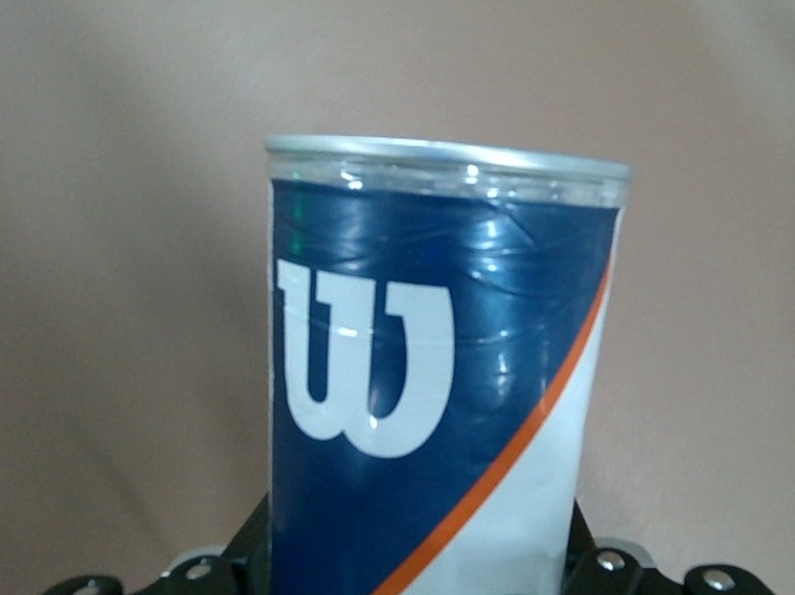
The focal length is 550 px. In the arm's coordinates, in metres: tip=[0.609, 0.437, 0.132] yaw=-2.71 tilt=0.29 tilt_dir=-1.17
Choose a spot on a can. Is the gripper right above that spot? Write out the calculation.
Can: at (442, 268)
Spot straight below the gripper: (420, 506)
Error right in the picture ~ 0.008 m
Error up in the picture ~ 0.051 m
Picture right, in the arm's axes = (cos(yaw), sin(yaw)) = (cos(-2.71), sin(-2.71)) = (-0.908, -0.418)
Picture up, in the arm's axes = (-sin(yaw), cos(yaw)) = (0.418, -0.908)
Move = error right * picture right + error up * picture up = 0.008 * (-0.908, -0.418) + 0.051 * (0.418, -0.908) = (0.014, -0.050) m
Goal = tip + move = (0.609, 0.437) + (0.014, -0.050) = (0.623, 0.387) m
Length of the move = sqrt(0.014**2 + (-0.050)**2) = 0.052 m
Lined up (within 0.02 m)? 0.052 >= 0.02, so no
